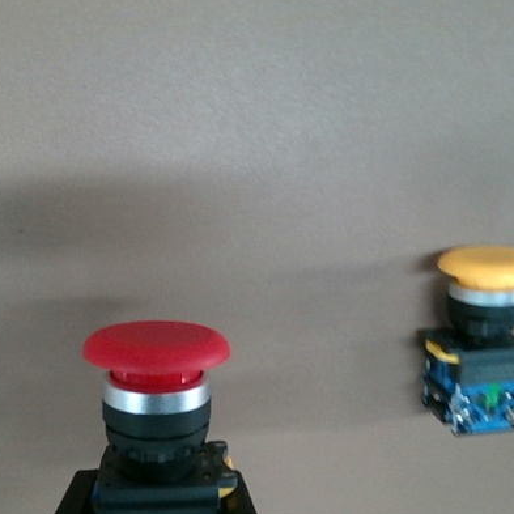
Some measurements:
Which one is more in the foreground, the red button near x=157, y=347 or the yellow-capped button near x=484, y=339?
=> the red button
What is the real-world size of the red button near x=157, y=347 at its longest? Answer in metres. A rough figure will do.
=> 0.04 metres
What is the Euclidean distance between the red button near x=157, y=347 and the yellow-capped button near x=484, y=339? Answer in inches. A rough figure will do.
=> 6 inches
